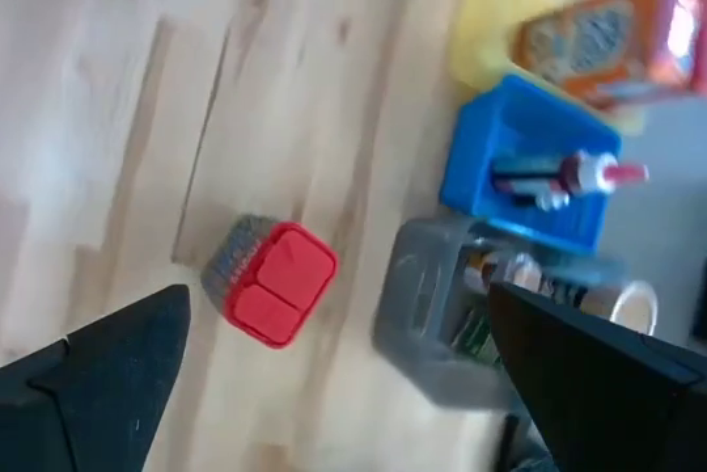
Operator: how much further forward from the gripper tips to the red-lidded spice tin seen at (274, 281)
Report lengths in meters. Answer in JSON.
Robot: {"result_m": 0.117}
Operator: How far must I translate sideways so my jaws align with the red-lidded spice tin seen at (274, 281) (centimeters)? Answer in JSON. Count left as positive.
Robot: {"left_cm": 3.0}
